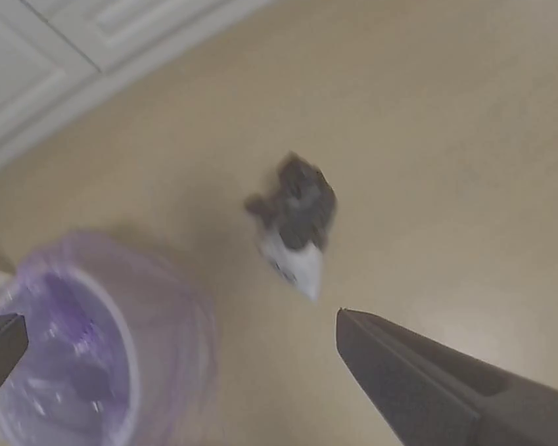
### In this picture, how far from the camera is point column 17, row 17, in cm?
37 cm or so.

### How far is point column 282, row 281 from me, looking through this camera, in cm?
I'd say 52 cm.

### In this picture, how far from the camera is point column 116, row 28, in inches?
The depth is 19 in.

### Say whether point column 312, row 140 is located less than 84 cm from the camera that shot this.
Yes.

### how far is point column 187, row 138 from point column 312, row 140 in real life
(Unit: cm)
approx 23 cm

